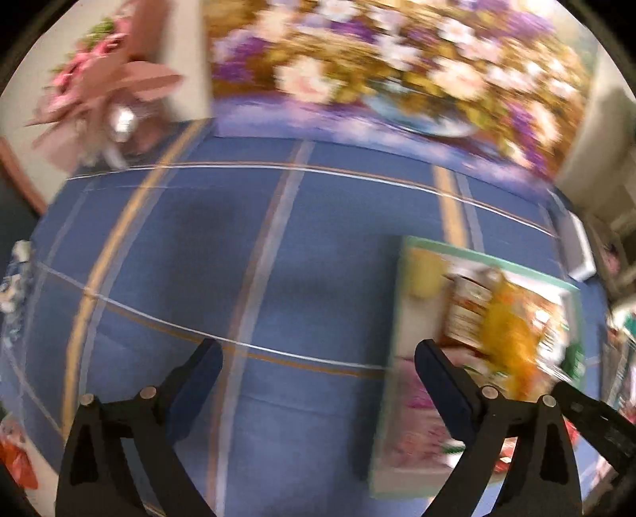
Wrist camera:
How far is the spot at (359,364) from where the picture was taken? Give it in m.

I'd say 0.196 meters.

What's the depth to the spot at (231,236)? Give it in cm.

25.2 centimeters or so.

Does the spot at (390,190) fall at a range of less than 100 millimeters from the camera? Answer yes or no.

No

